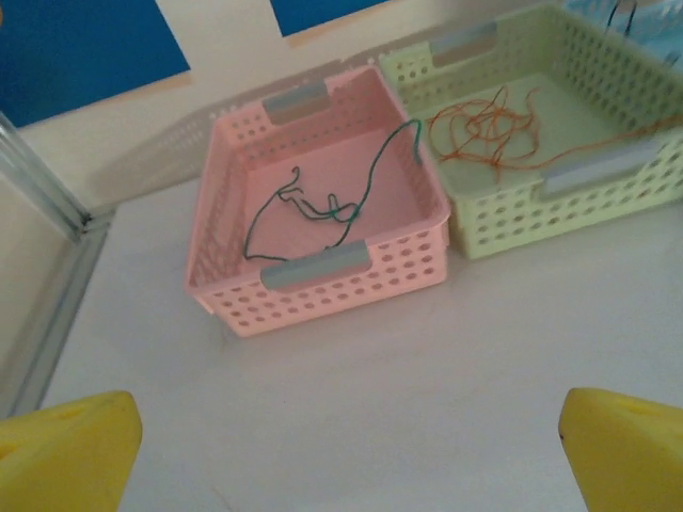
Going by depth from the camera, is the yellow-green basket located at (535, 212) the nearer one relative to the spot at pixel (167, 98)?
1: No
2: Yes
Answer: 2
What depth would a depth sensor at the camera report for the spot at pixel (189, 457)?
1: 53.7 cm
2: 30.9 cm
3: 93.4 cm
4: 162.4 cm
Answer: 2
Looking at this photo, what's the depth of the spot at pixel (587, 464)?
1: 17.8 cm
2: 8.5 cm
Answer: 2
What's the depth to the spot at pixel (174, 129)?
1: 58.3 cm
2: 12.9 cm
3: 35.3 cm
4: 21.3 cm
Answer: 1
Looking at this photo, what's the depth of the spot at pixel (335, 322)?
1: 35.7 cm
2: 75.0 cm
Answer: 1
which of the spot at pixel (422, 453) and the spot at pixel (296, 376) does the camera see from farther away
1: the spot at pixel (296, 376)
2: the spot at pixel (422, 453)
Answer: 1
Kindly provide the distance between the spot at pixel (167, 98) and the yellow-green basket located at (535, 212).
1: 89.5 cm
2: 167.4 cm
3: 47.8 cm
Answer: 3
